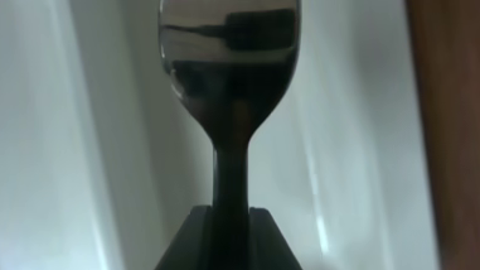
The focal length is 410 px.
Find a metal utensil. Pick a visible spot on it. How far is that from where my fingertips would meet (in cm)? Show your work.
Where the fingertips would meet: at (226, 227), depth ≈ 9.5 cm
Metal utensil: at (228, 22), depth ≈ 8.4 cm
Forward = object depth - fingertip depth = 8.4 - 9.5 = -1.1 cm
Right of the fingertips ≈ 0.1 cm
Down from the fingertips ≈ -4.6 cm
Total distance = sqrt(forward^2 + right^2 + down^2) = sqrt((-1.1)^2 + 0.1^2 + (-4.6)^2) = 4.7 cm
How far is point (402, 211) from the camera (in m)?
0.159
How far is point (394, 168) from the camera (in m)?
0.158
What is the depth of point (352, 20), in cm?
16.1
